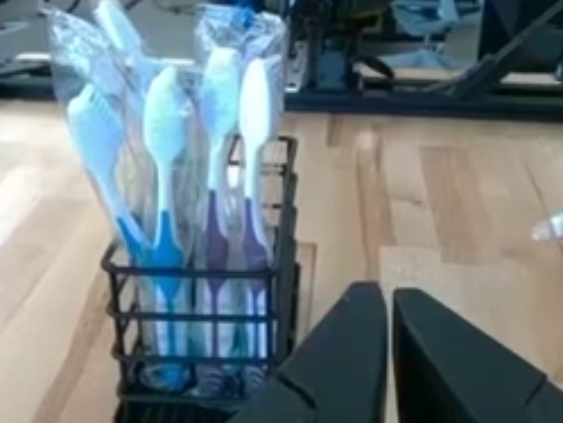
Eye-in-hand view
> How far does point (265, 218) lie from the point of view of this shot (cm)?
Somewhere near 29.6 centimetres.
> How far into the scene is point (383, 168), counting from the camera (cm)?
62.8 centimetres or so.
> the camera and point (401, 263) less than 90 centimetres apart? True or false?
True
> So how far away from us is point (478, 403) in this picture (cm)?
Depth: 6.9 centimetres.
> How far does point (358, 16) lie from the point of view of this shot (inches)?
Point (358, 16) sits about 28.1 inches away.
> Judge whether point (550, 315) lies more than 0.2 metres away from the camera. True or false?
True
